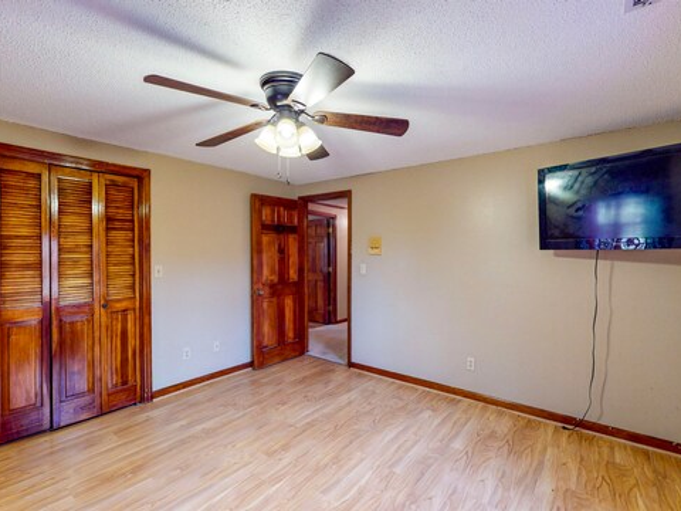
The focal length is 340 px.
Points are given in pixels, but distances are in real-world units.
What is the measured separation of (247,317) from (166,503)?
2169mm

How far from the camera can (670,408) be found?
2.18 meters

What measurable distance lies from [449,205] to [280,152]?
1.87 metres

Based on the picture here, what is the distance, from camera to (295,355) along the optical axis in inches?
173

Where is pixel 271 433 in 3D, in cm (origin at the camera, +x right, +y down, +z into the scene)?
(-50, 132, 259)

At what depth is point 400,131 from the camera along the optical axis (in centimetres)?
164

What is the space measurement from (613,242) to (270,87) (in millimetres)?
2304

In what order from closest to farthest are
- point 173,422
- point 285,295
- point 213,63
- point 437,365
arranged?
point 213,63, point 173,422, point 437,365, point 285,295

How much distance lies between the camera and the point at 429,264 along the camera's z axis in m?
3.36

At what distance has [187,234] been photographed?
11.4 feet

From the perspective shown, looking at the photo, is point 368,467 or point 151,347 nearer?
point 368,467

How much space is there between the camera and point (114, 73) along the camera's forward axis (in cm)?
178

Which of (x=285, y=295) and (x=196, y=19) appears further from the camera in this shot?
(x=285, y=295)

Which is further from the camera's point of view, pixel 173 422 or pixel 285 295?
pixel 285 295

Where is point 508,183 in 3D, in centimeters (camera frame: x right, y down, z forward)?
(143, -61, 284)

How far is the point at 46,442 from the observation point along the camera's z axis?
8.40ft

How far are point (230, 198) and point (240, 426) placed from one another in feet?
7.46

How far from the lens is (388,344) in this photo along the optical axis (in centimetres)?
369

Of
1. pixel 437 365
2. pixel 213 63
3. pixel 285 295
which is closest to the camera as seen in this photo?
pixel 213 63

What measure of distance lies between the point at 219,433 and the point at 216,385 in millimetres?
977

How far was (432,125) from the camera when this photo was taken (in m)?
2.36

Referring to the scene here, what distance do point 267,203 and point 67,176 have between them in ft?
5.90

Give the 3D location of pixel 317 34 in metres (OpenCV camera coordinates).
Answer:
(-0.09, -0.90, 1.41)
